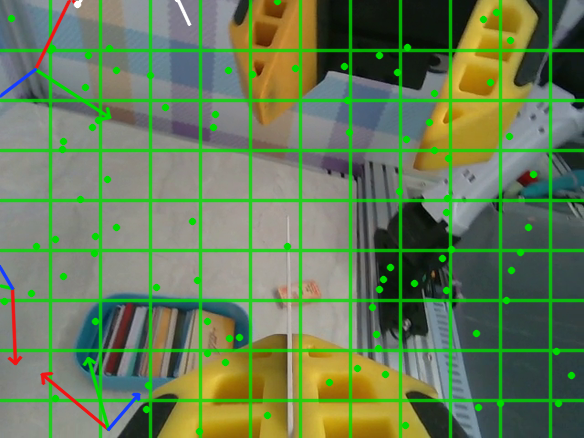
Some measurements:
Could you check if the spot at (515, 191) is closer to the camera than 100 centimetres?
yes
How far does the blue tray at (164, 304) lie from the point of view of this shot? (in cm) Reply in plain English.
The depth at the blue tray at (164, 304) is 44.3 centimetres.
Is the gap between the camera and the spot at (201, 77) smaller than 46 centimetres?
no
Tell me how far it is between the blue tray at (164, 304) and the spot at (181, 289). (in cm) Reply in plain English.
The actual distance between the blue tray at (164, 304) and the spot at (181, 289) is close to 5.5 centimetres.
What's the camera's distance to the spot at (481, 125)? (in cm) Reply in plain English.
Along the camera's viewing axis, the spot at (481, 125) is 11.5 centimetres out.
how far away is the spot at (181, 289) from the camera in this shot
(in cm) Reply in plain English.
The camera sees the spot at (181, 289) at a depth of 49.8 centimetres.
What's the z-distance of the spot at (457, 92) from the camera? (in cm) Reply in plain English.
The depth at the spot at (457, 92) is 11.5 centimetres.
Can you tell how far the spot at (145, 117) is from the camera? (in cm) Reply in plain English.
Along the camera's viewing axis, the spot at (145, 117) is 80.7 centimetres out.
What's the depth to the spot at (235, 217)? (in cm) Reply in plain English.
The spot at (235, 217) has a depth from the camera of 61.2 centimetres.
